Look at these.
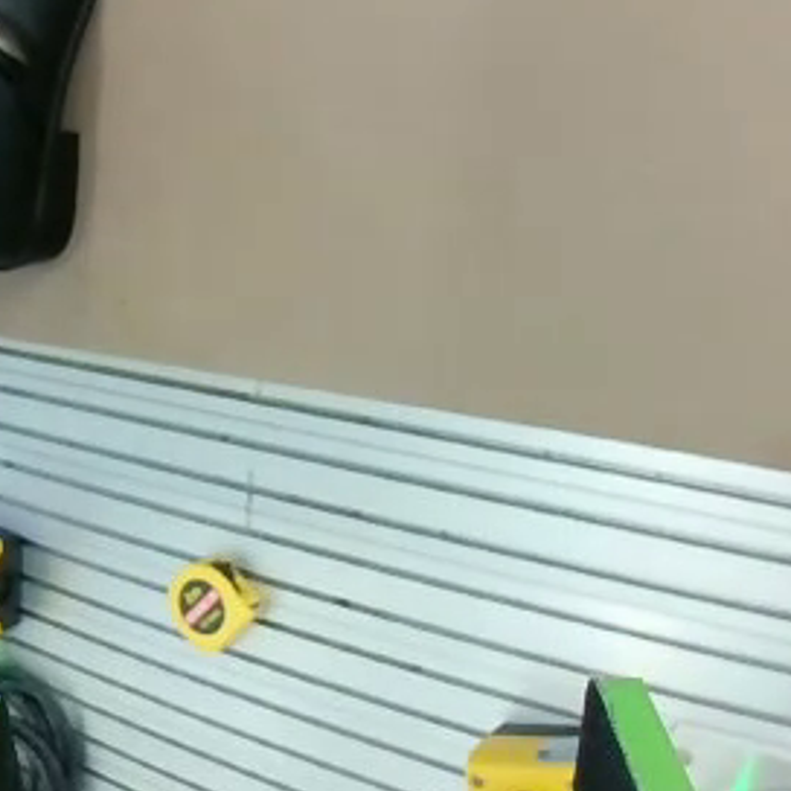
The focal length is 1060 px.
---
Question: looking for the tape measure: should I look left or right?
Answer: Left.

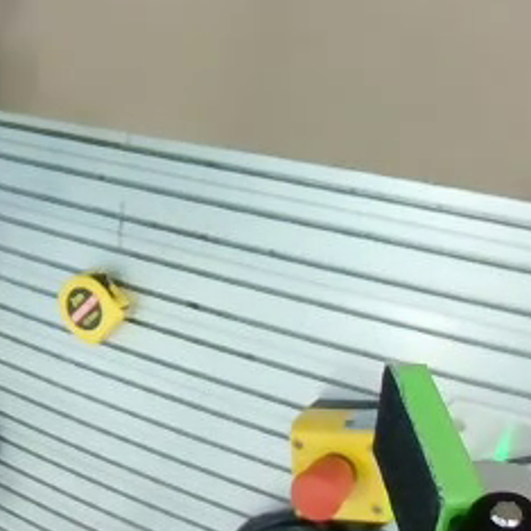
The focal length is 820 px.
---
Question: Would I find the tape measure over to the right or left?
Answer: Left.

